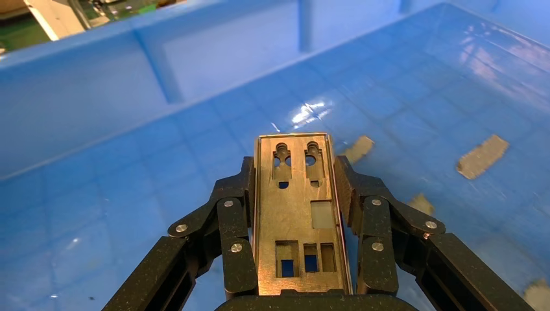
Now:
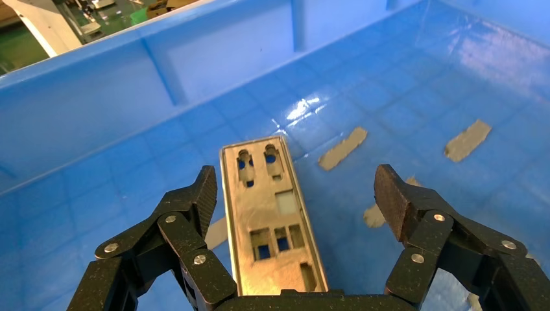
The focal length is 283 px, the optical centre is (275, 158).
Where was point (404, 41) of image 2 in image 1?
[415, 47]
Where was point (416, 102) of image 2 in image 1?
[426, 112]
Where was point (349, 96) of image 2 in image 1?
[355, 102]
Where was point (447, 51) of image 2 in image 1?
[461, 59]
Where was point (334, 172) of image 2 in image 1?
hidden
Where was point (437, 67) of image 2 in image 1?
[449, 76]
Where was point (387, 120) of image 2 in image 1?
[395, 130]
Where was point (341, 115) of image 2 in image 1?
[345, 122]
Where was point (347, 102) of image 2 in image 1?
[353, 108]
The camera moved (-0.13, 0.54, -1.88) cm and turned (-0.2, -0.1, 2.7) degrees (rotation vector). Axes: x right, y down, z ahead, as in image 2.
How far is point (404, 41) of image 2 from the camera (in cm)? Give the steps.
Match in image 1: (415, 47)
Lens distortion: small
With the camera's turn undone = (415, 47) rotated by (0.2, 0.1, -2.7) degrees = (410, 39)
Parallax in x = 410 − 404 = 6 px, too small to triangulate
Depth ≈ 34.1 cm
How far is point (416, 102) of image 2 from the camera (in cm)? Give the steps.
Match in image 1: (426, 112)
Lens distortion: small
With the camera's turn undone = (426, 112) rotated by (0.2, 0.1, -2.7) degrees = (424, 104)
Parallax in x = 424 − 416 = 8 px, too small to triangulate
Depth ≈ 27.3 cm
